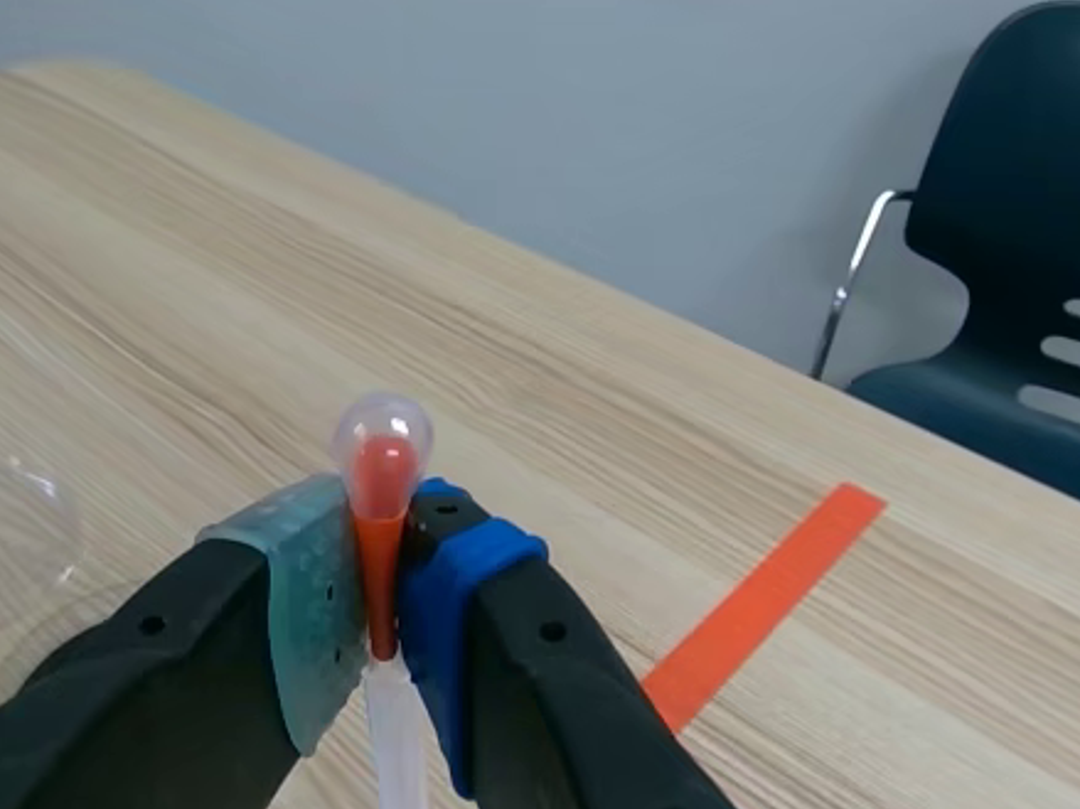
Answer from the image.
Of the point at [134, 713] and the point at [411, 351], the point at [411, 351] is lower.
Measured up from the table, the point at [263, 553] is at 173 mm.
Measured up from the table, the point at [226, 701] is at 168 mm.
